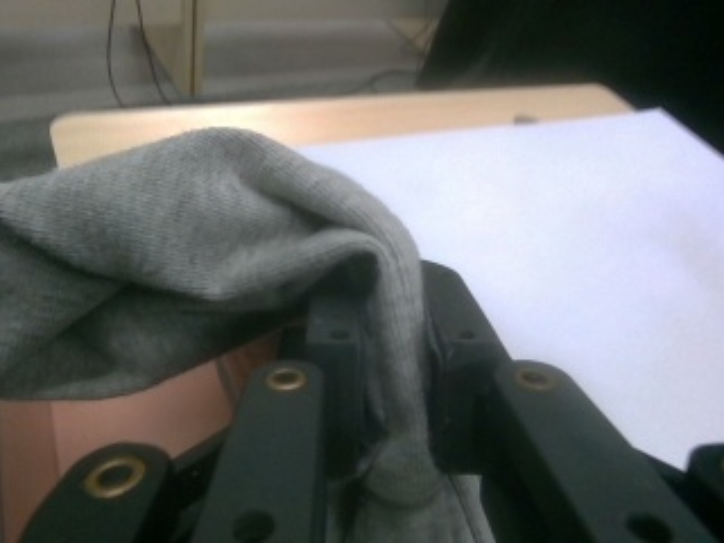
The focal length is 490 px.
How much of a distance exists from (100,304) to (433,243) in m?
0.34

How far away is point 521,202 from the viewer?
1.617ft

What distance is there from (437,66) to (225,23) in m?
0.74

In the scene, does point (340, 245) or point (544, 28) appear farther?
point (544, 28)

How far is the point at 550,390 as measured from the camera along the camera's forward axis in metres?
0.07

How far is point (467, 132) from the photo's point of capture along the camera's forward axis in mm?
549

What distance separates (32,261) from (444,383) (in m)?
0.08

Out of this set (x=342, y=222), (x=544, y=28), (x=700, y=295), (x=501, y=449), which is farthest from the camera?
(x=544, y=28)

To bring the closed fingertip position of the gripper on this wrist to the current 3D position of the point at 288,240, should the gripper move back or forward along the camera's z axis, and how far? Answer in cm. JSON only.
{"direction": "back", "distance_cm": 1.8}

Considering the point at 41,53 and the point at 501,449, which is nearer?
the point at 501,449

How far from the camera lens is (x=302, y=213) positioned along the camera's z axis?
0.317 feet

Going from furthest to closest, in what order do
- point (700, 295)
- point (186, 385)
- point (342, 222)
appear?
point (700, 295) > point (186, 385) > point (342, 222)

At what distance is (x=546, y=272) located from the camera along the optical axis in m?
0.43

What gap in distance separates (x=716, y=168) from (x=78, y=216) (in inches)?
31.32

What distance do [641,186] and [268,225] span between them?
0.60 metres

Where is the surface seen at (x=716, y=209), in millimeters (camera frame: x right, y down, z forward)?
(417, -74, 599)

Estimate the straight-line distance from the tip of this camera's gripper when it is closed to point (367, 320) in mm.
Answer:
23

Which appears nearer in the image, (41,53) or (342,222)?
(342,222)

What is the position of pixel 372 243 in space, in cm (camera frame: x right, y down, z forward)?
(0.2, -0.5, 9.0)

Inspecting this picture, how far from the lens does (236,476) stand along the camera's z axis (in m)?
0.05

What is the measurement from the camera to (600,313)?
0.42m

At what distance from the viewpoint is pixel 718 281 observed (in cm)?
50.3

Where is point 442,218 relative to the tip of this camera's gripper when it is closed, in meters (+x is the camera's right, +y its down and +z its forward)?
(0.067, -0.055, 0.329)

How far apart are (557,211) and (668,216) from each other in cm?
15.3

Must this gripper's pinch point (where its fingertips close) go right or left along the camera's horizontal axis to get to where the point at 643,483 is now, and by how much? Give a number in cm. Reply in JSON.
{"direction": "right", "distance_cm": 2.7}

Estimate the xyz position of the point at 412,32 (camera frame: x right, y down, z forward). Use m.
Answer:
(0.211, -1.008, 2.080)

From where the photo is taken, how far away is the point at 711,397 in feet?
1.30
